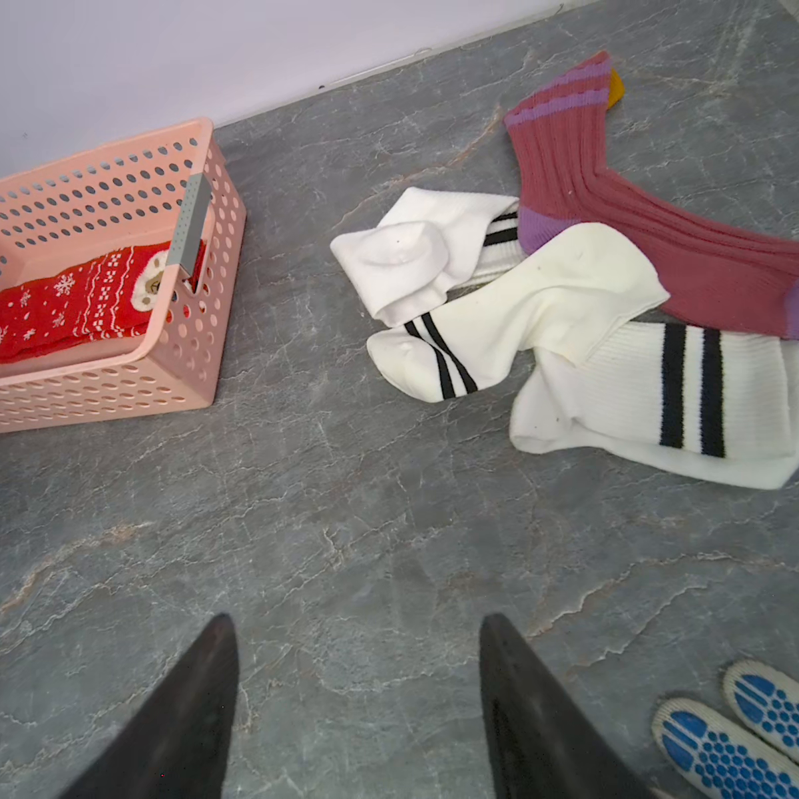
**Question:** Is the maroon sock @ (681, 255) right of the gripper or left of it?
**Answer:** Right

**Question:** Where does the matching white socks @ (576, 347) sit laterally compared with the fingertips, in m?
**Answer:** 0.126m to the right

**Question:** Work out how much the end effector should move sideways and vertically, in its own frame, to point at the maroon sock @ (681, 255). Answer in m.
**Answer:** 0.199m to the right / 0.033m up

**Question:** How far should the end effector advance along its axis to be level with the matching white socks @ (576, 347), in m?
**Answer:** About 0.179m

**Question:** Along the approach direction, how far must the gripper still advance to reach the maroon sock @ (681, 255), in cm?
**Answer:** About 21.9cm

